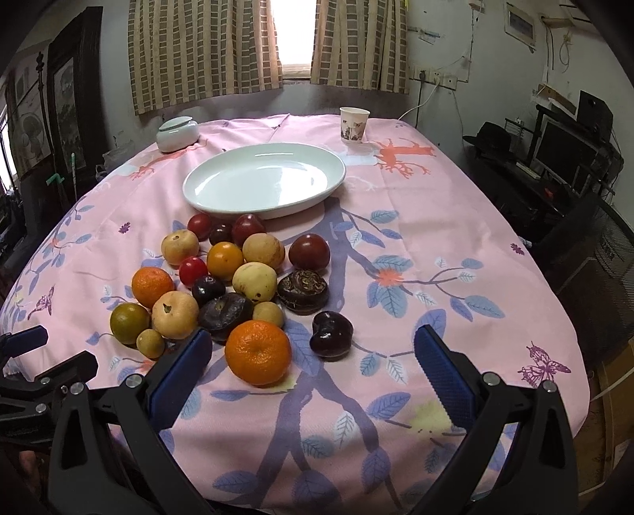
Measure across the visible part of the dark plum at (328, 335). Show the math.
Physical size: about 2.9 cm
Edges: (312, 333), (351, 339)
Size in pixels = sqrt((351 - 312)^2 + (339 - 333)^2) = 39 px
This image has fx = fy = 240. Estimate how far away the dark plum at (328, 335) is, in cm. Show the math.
Distance = focal length * physical size / size in pixels = 240 * 2.9 / 39 = 17.8 cm
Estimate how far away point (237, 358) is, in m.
0.143
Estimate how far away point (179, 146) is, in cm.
56.9
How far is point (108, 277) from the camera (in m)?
0.231
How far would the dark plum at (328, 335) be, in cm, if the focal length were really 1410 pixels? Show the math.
Distance = focal length * physical size / size in pixels = 1410 * 2.9 / 39 = 104.8 cm
